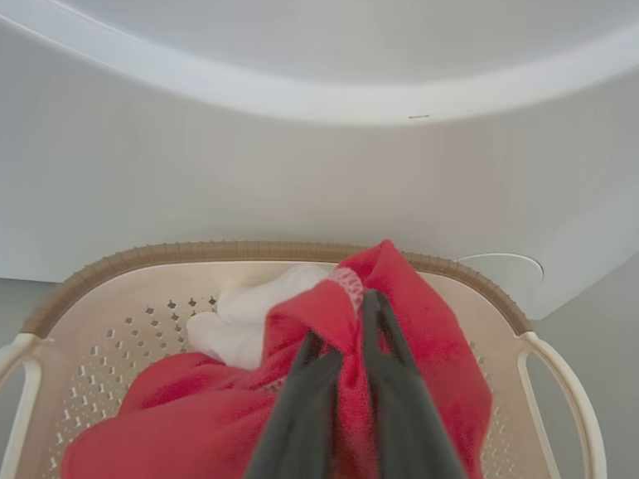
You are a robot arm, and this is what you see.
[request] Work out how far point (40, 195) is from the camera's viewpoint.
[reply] 10.7 inches
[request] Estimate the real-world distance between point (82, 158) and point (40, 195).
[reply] 2.0 inches
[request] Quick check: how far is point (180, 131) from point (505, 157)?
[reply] 7.4 inches
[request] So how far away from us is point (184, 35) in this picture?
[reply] 8.0 inches
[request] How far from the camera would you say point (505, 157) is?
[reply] 9.3 inches
